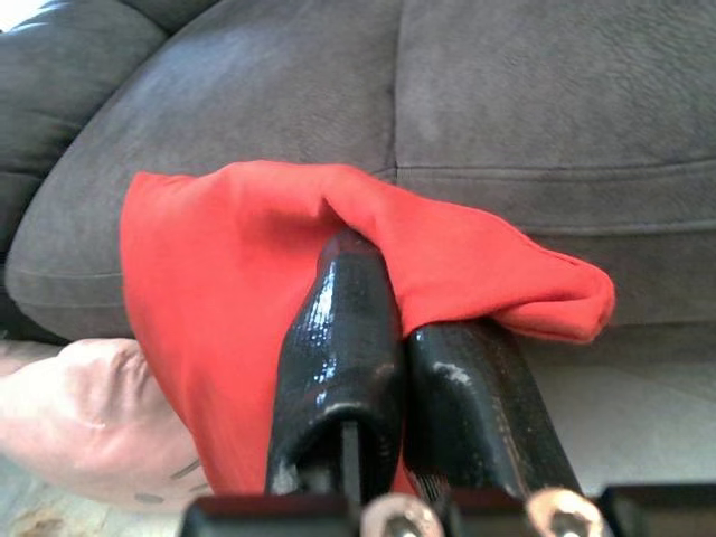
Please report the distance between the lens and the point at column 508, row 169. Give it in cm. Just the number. 27.4
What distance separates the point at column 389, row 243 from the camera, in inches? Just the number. 2.7
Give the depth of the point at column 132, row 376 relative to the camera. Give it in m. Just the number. 0.516
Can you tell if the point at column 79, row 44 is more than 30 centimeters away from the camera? yes
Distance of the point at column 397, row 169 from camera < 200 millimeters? no
